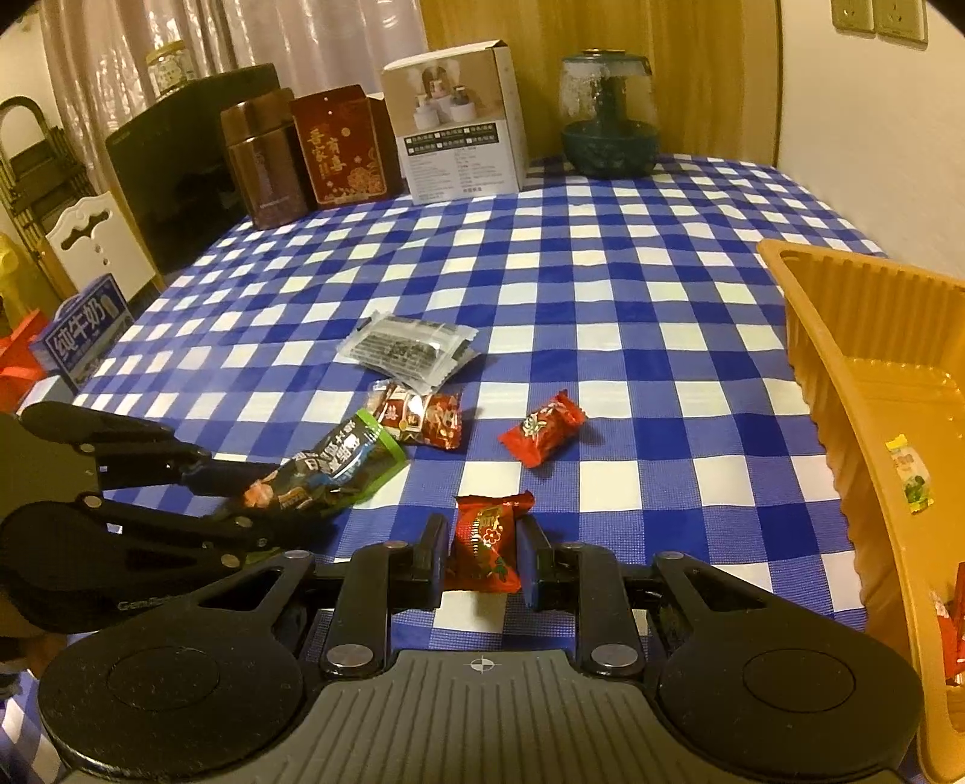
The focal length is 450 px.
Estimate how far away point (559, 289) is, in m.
0.317
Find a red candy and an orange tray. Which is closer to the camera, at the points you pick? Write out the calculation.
Red candy: at (541, 433), depth: about 20.5 cm
Orange tray: at (856, 388), depth: about 12.7 cm
Compare the depths: 12.7 < 20.5
Closer: orange tray
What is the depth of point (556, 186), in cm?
48.0
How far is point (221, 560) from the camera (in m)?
0.131
